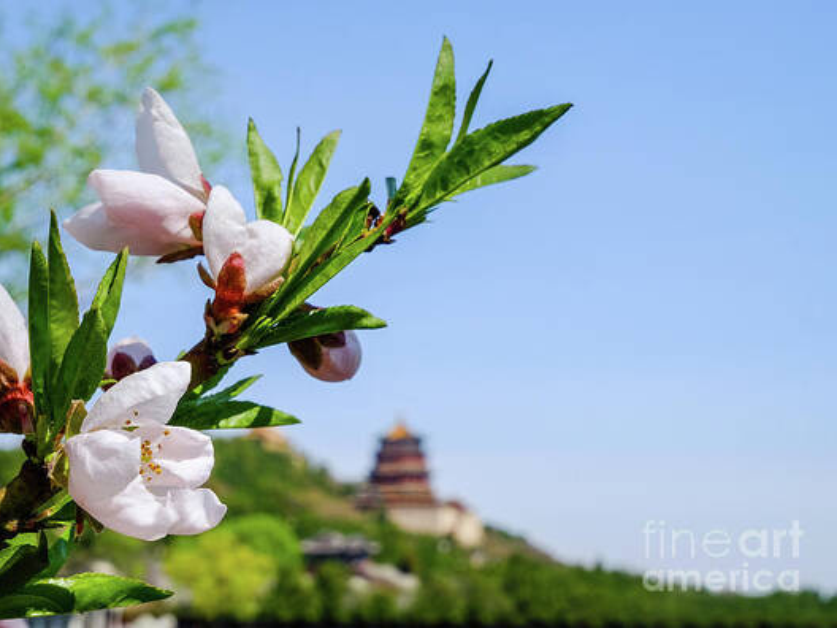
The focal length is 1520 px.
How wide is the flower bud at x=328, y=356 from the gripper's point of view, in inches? 0.4 inches
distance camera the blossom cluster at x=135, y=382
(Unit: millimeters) 259 millimeters
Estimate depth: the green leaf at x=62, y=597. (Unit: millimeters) 276 millimeters
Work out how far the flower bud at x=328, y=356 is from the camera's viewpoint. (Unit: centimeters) 29.6 centimeters
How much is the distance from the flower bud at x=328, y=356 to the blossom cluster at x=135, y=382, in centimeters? 4.9 centimeters
